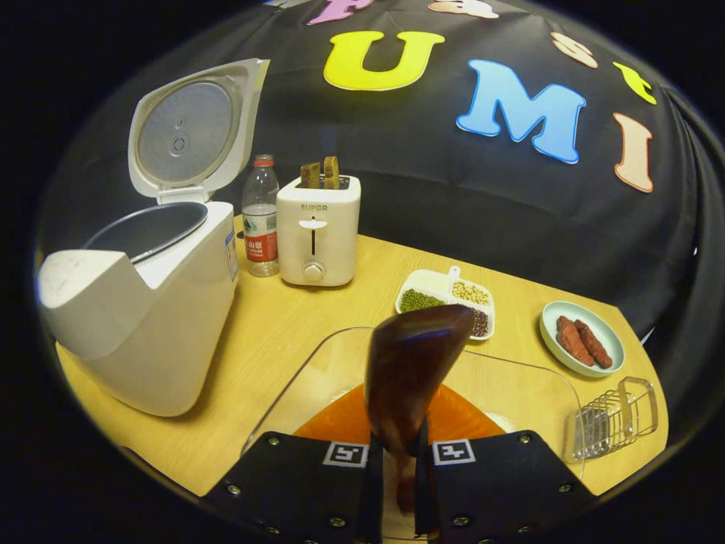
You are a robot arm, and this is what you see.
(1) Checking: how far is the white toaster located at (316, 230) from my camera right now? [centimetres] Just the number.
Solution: 31.8
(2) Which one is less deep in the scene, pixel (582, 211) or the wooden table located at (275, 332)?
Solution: wooden table located at (275, 332)
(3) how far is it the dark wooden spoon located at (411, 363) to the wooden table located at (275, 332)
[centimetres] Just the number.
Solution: 26.9
